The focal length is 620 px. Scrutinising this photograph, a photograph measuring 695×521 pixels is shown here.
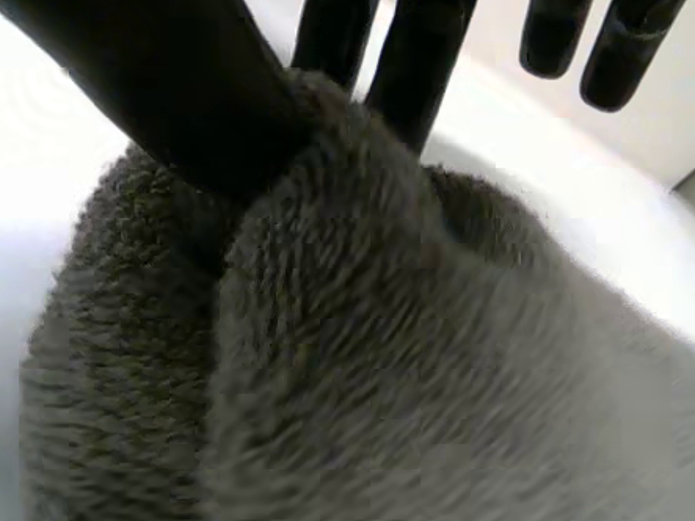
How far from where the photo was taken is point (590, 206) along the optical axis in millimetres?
582

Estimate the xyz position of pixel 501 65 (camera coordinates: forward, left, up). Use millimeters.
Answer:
(709, -180, 228)

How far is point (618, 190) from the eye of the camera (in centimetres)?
67.2

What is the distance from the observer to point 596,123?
748 mm

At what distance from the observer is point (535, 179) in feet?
1.813

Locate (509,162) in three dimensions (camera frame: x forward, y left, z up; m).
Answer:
(0.548, -0.145, 0.088)

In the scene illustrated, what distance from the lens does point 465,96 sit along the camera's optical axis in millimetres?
607

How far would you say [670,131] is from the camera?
2.510ft

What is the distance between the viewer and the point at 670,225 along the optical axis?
0.691m

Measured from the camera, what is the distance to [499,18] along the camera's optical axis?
0.668 m

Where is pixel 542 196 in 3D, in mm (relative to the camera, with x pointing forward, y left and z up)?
(533, -170, 56)

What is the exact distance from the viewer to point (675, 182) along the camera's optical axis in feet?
2.686
